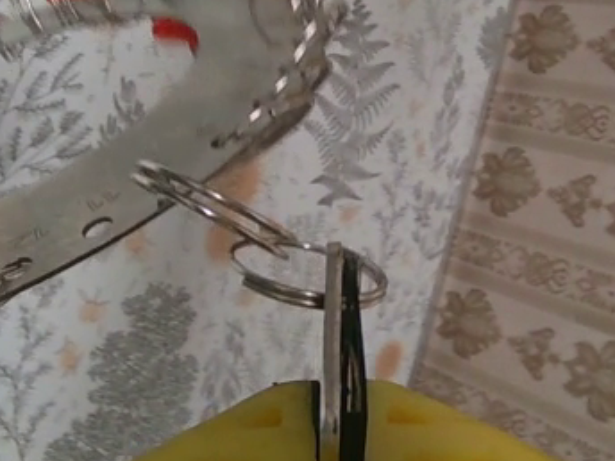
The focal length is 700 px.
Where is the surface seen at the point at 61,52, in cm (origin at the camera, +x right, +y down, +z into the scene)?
(-12.8, -9.3, 35.8)

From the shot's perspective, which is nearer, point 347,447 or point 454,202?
point 347,447

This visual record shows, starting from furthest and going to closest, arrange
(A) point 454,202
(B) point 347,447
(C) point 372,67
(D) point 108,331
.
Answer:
(A) point 454,202 → (C) point 372,67 → (D) point 108,331 → (B) point 347,447

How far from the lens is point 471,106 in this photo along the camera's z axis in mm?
631

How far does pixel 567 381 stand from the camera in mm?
617

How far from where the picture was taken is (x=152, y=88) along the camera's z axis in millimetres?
401

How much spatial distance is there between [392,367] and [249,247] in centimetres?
22.7

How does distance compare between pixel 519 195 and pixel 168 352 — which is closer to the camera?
pixel 168 352

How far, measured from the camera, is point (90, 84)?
0.373 m

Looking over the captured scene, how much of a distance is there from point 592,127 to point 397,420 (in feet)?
1.963

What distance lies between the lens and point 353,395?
8.3 cm

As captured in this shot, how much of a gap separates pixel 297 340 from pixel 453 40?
0.284 meters

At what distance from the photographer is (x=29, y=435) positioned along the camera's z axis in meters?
0.410

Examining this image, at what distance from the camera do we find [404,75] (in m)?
0.554

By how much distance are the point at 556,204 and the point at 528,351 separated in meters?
0.136

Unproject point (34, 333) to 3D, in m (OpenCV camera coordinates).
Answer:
(-0.150, 0.056, 0.394)

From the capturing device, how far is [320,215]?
52.9 centimetres

